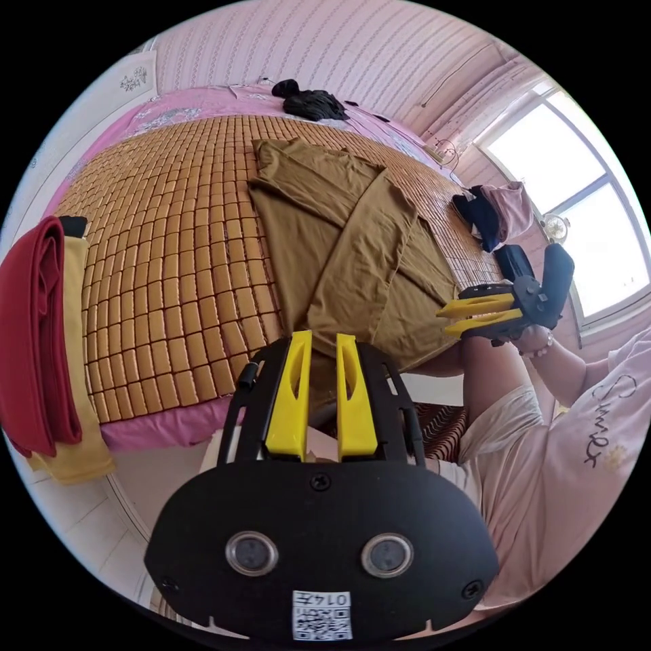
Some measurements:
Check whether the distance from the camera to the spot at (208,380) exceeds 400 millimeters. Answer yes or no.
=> No.
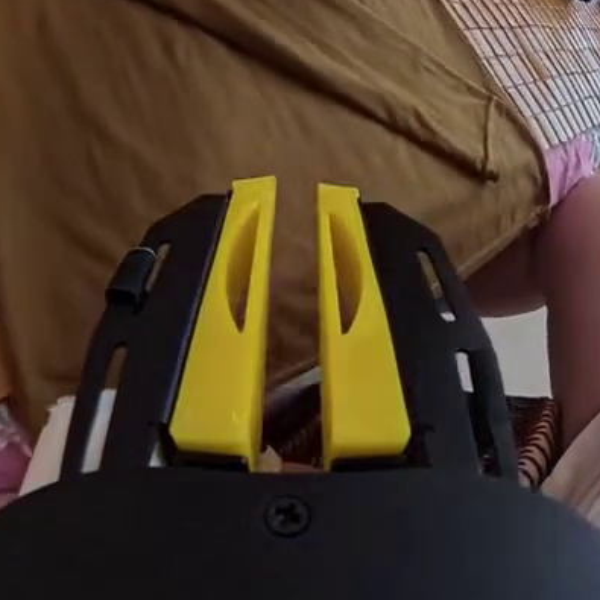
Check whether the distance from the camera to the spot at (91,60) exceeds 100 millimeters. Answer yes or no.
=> Yes.
